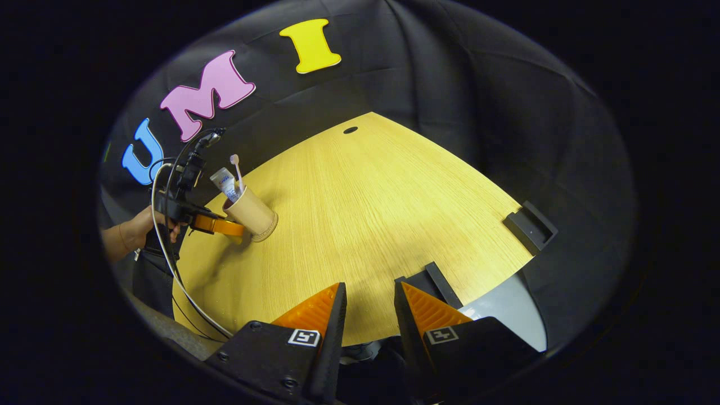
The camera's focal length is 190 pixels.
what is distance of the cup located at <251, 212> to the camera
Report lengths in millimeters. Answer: 304 mm.
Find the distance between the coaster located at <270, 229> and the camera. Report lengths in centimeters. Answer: 33.9 cm.
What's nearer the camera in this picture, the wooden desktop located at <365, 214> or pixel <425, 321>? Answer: Pixel <425, 321>.
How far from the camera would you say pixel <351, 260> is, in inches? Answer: 9.1 in.
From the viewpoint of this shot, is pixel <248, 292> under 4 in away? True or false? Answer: False.
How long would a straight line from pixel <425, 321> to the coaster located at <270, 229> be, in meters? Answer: 0.343 m.
